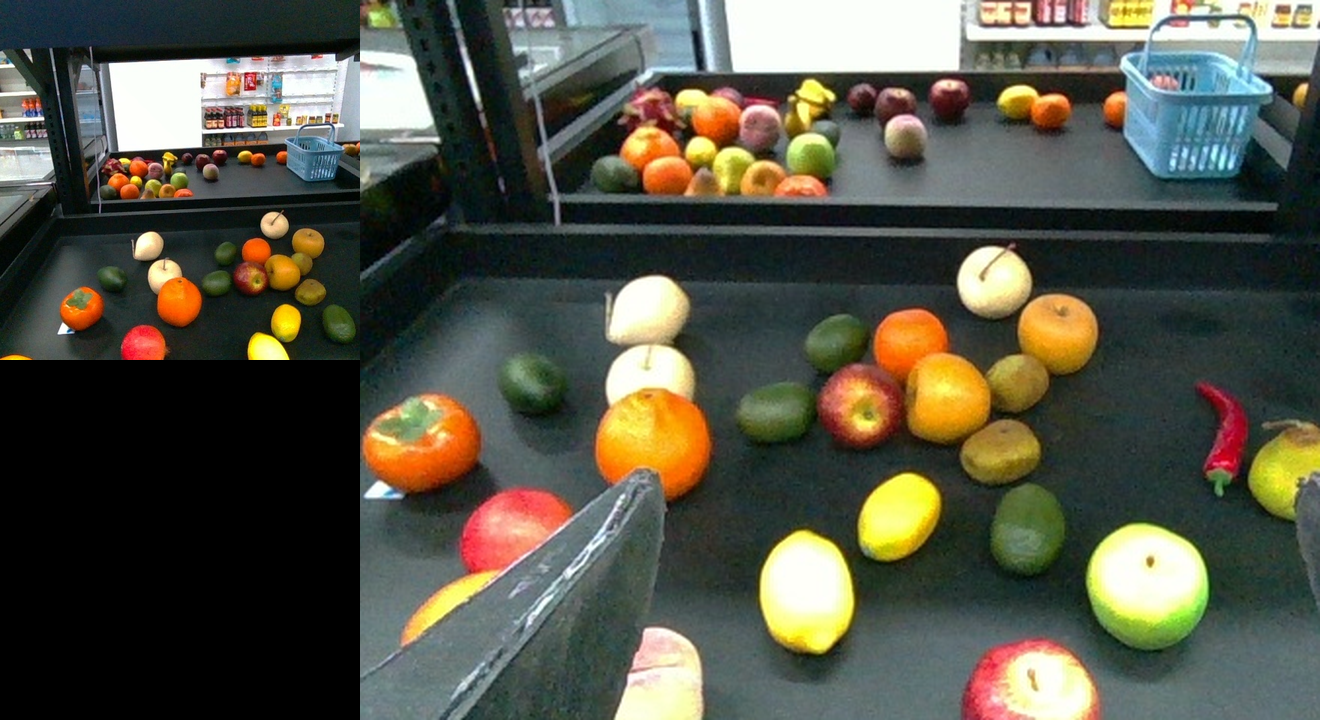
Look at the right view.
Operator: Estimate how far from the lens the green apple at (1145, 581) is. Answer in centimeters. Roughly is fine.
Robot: 54 centimeters
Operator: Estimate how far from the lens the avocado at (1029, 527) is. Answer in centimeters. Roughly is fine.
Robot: 60 centimeters
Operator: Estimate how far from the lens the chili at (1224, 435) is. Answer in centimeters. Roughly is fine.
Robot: 73 centimeters
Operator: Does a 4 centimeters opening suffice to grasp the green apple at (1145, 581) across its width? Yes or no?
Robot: no
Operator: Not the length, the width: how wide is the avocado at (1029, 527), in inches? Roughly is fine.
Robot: 2 inches
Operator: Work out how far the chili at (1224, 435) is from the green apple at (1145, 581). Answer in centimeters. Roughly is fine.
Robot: 24 centimeters
